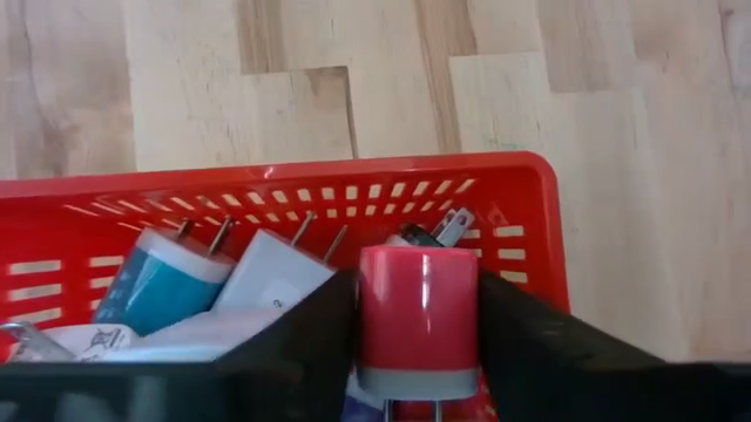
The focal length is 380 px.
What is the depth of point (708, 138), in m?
0.168
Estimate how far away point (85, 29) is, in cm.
15.0
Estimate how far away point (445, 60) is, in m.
0.161
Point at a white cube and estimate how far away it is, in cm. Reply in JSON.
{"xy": [276, 276], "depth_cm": 11.4}
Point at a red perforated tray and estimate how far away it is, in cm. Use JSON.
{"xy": [534, 223], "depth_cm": 10.5}
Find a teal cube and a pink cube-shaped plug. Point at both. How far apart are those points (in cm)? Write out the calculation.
Teal cube: at (153, 281), depth ≈ 11.2 cm
Pink cube-shaped plug: at (419, 319), depth ≈ 8.6 cm
Gap in the image plane ≈ 7.6 cm
Depth gap = 11.2 - 8.6 = 2.6 cm
Distance = sqrt(gap in the image plane^2 + depth gap^2) = sqrt(7.6^2 + 2.6^2) = 8.0 cm
